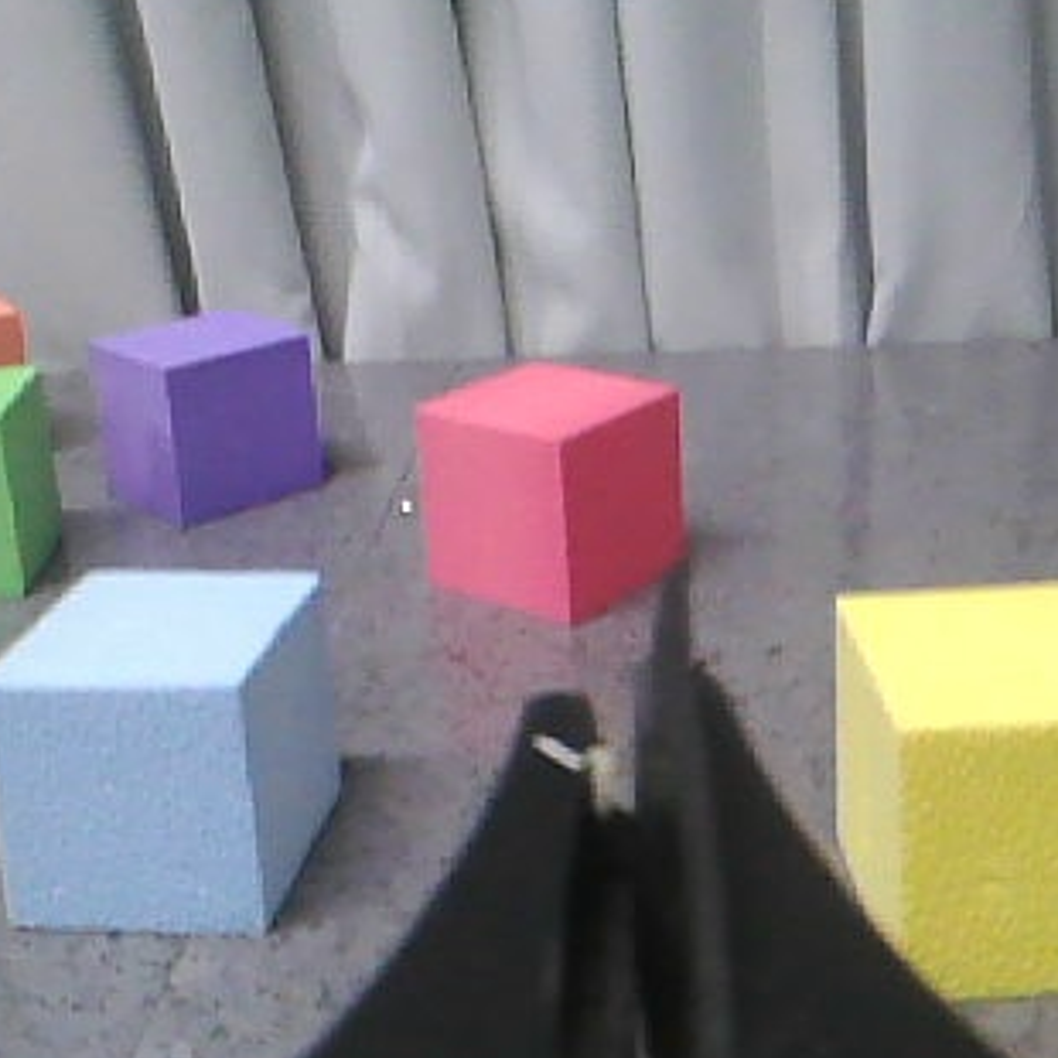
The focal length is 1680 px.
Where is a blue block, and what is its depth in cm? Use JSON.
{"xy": [155, 725], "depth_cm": 35.8}
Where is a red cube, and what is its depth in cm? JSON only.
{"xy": [551, 462], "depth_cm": 50.1}
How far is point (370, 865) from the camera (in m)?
0.394
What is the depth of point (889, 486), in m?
0.615
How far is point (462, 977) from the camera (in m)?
0.078
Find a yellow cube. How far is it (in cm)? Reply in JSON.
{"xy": [1022, 749], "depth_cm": 32.1}
